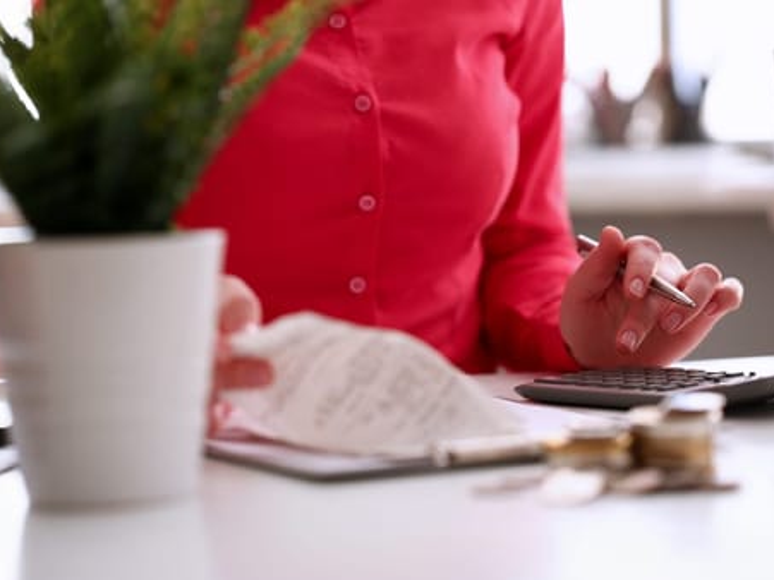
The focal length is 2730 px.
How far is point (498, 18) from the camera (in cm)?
197.5
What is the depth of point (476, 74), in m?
1.961
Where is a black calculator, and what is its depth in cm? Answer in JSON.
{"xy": [677, 383], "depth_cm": 144.1}
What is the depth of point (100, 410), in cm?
118.5
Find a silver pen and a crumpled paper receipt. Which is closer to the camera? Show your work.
Silver pen: at (653, 282), depth ≈ 158.1 cm
Crumpled paper receipt: at (359, 392), depth ≈ 127.9 cm
Comparison: 127.9 < 158.1
Closer to the camera: crumpled paper receipt
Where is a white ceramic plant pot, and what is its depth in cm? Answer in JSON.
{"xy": [103, 359], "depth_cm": 117.8}
